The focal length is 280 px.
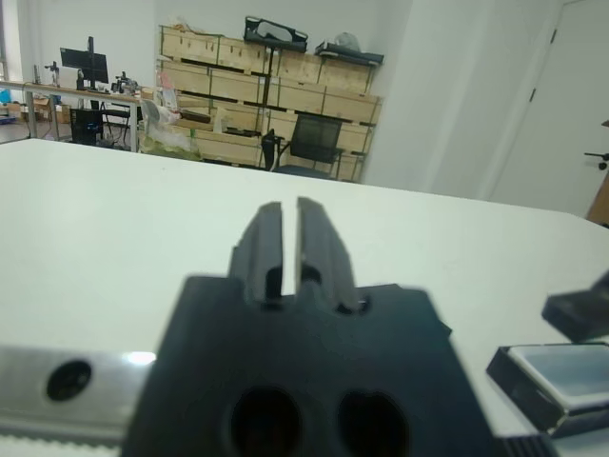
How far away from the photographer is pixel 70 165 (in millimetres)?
475

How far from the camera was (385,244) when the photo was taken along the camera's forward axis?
38.6 cm

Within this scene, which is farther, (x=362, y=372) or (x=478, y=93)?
(x=478, y=93)

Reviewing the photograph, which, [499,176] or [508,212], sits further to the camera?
[499,176]

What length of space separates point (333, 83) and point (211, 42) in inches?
49.62

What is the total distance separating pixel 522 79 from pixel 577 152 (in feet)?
2.516

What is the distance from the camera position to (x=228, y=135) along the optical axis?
300.7 cm

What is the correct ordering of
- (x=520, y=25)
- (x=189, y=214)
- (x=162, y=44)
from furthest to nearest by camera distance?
(x=162, y=44), (x=520, y=25), (x=189, y=214)

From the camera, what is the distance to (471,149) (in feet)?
7.868

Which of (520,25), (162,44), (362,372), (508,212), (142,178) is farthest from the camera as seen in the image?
(162,44)

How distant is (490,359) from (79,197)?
467mm

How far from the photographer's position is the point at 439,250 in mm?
389

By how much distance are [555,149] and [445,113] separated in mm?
849

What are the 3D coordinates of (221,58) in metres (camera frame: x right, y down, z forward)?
(-0.693, -1.717, 2.800)

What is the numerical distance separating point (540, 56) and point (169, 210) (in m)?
2.960

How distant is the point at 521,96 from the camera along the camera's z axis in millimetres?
2178

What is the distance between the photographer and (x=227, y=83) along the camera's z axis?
289.6 cm

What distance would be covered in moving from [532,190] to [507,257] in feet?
7.404

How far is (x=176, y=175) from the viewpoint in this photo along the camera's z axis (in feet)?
1.692

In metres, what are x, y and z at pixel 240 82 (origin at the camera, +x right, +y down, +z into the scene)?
(-0.517, -1.523, 2.887)

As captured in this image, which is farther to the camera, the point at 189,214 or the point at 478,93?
the point at 478,93

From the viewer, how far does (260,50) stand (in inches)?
109.26

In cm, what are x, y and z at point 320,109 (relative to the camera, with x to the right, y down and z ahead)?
(30.7, -124.4, 290.1)
